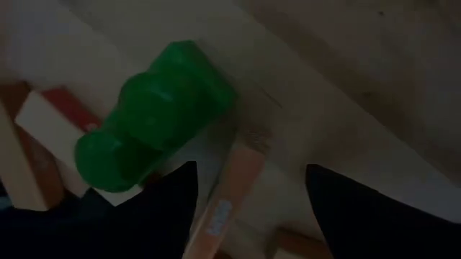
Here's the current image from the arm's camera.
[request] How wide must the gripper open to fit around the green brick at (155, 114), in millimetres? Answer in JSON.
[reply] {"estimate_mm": 29}
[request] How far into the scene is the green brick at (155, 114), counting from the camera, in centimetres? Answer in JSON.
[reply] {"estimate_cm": 7.7}
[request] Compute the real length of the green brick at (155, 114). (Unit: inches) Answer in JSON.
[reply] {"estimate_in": 2.6}
